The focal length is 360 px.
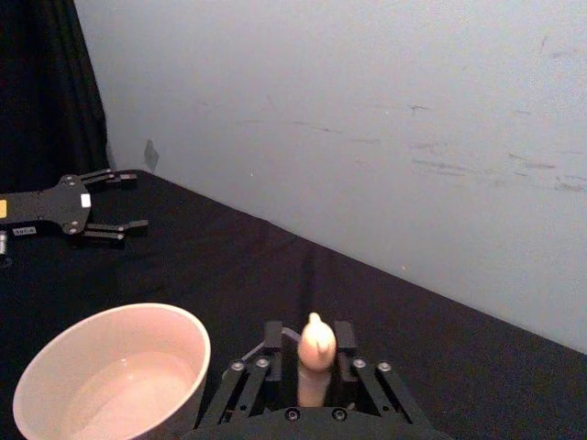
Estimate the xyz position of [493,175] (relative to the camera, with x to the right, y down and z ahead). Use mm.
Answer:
(208, -46, 369)

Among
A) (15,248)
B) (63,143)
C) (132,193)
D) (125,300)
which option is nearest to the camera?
(125,300)

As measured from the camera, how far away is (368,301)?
17.02 inches

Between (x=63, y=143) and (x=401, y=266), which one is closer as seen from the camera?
(x=401, y=266)

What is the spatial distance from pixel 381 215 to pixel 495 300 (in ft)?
0.541

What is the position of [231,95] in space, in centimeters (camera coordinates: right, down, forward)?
(-9.7, -20.2, 58.5)

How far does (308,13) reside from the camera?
1.457 ft

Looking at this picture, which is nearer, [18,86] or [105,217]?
[105,217]

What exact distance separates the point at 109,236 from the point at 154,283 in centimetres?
13.1

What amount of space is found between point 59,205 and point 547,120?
47.2 centimetres

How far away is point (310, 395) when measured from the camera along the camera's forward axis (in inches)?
6.14

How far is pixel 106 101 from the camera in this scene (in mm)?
874

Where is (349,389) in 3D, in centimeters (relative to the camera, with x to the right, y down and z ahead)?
(2.1, 6.2, 13.2)

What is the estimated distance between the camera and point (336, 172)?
50.2cm

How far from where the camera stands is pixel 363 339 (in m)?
0.380

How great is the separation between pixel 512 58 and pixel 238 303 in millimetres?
377

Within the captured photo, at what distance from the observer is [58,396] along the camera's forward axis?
0.271 meters

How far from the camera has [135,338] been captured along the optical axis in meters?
0.321

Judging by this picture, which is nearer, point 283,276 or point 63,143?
point 283,276

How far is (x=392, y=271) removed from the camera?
494 mm

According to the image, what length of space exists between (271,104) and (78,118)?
60.3 cm

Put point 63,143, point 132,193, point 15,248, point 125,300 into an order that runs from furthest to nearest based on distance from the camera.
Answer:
point 63,143, point 132,193, point 15,248, point 125,300

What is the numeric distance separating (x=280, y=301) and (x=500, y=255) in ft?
0.826
